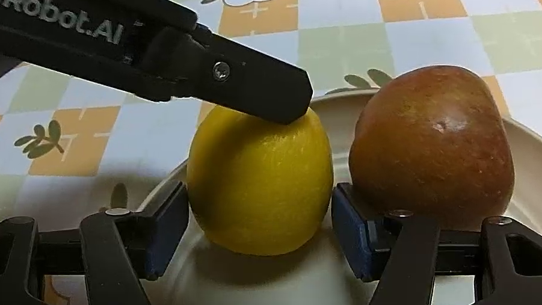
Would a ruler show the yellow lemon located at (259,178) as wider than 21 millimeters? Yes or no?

Yes

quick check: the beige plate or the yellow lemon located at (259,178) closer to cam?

The yellow lemon

